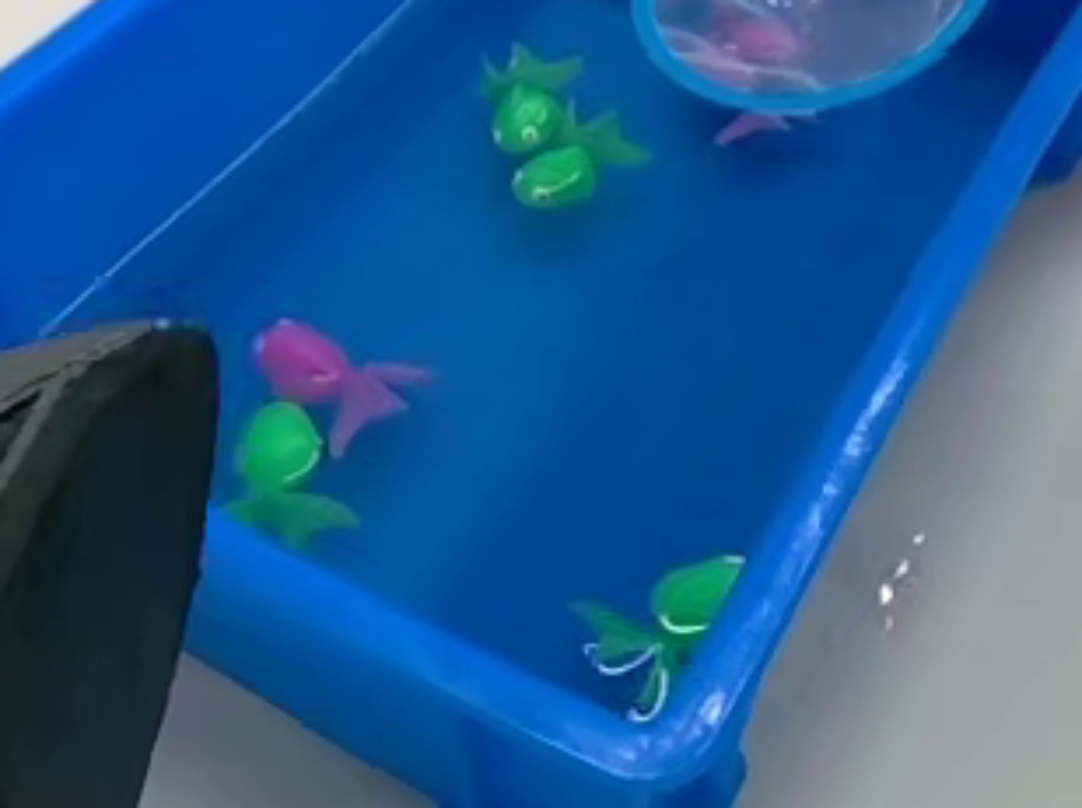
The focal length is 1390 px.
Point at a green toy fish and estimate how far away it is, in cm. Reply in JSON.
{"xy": [533, 113], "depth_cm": 36.3}
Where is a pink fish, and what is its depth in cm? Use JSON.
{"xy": [306, 372], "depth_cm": 31.2}
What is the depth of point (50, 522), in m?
0.07
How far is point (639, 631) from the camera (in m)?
0.28
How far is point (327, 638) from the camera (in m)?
0.21
